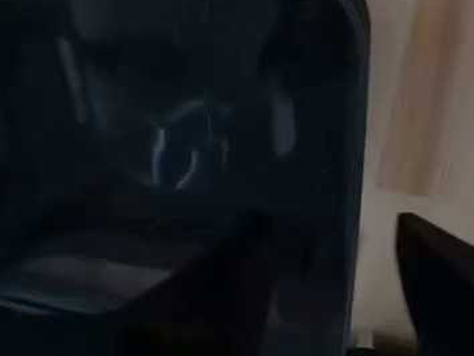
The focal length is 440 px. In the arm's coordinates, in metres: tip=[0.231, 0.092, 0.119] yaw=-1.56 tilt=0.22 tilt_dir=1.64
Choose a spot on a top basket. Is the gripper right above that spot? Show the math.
Top basket: at (113, 117)
Spot straight below the gripper: (377, 114)
Gap right in the image ≈ -0.128 m
Gap up in the image ≈ 0.001 m
Image right, in the arm's axes = (cos(yaw), sin(yaw)) = (cos(-1.56), sin(-1.56)) = (0.011, -1.000)
Image up, in the arm's axes = (-sin(yaw), cos(yaw)) = (1.000, 0.011)
Move = gap right × image right + gap up × image up = -0.128 × (0.011, -1.000) + 0.001 × (1.000, 0.011) = (0.000, 0.128) m
Goal = tip + move = (0.231, 0.092) + (0.000, 0.128) = (0.231, 0.220) m
Distance to move = √(0.000² + 0.128²) = 0.128 m
Lined up (within 0.02 m)? 0.128 ≥ 0.02, so no
